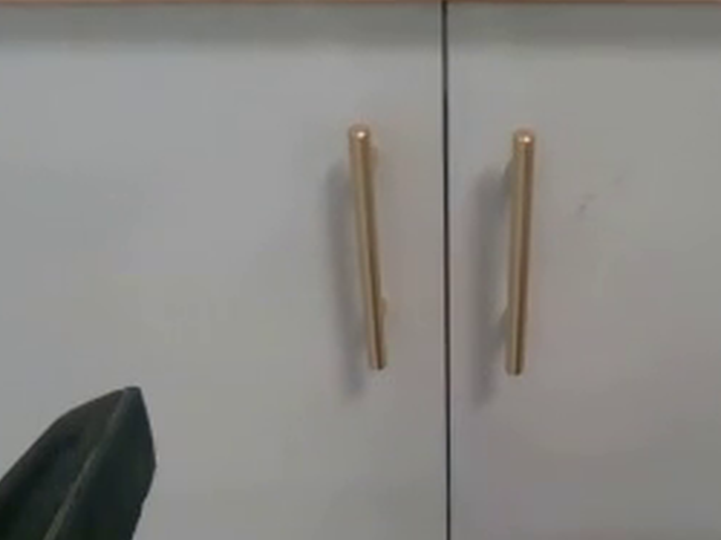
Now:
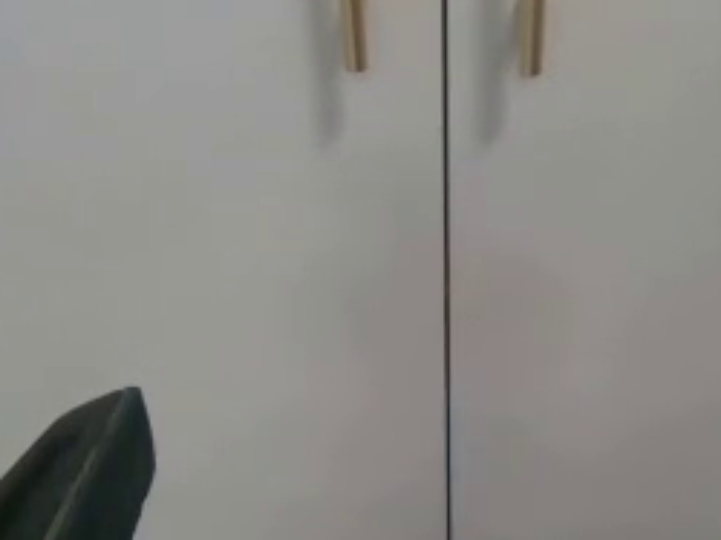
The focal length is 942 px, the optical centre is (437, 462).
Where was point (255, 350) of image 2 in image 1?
[288, 537]
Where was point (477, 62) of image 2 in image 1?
[473, 350]
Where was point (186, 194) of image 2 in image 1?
[234, 431]
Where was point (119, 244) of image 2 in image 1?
[178, 463]
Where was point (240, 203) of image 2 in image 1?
[279, 438]
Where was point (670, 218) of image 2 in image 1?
[631, 453]
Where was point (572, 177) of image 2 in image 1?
[550, 426]
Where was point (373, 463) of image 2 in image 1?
out of view
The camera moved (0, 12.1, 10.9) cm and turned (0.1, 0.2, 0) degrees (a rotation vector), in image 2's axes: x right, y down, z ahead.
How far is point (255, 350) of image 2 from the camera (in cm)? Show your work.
Match in image 1: (288, 537)
Lens distortion: small
With the camera's turn undone = (288, 537) rotated by (-0.1, -0.2, 0) degrees = (285, 539)
Parallax in y = 539 - 350 = 189 px
Pixels from centre = 539 - 462 = 77 px
Depth = (focal length * move down - pixels from centre * move ahead) / parallax = (942 * 12.1 - 77 * 10.9) / 189 = (11398.2 - 839.3) / 189 = 10558.9 / 189 = 55.9 cm
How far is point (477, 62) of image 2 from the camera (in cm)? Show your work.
Match in image 1: (473, 350)
Lens distortion: small
With the camera's turn undone = (473, 350) rotated by (-0.1, -0.2, 0) degrees = (470, 352)
Parallax in y = 352 - 62 = 290 px
Pixels from centre = 352 - 462 = -110 px
Depth = (focal length * move down - pixels from centre * move ahead) / parallax = (942 * 12.1 - (-110) * 10.9) / 290 = (11398.2 - (-1199)) / 290 = 12597.2 / 290 = 43.4 cm
